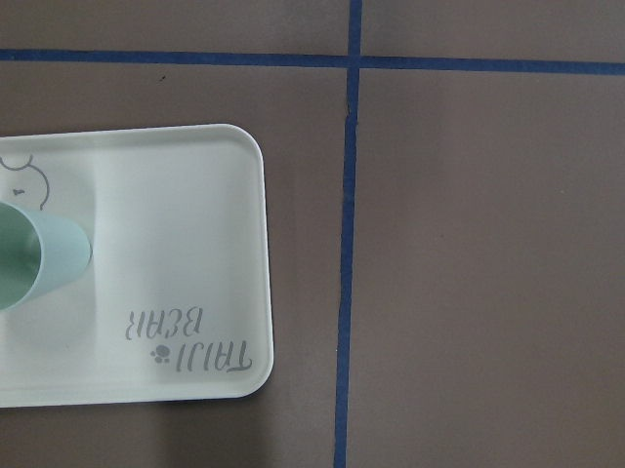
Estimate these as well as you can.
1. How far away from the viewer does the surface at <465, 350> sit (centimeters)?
about 37.5 cm
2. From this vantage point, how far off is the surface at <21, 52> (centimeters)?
about 38.0 cm
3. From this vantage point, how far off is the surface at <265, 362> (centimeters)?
about 37.5 cm
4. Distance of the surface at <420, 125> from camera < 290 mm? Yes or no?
no
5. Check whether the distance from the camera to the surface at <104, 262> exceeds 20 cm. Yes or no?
yes
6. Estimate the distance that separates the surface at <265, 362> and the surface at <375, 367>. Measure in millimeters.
about 92 mm
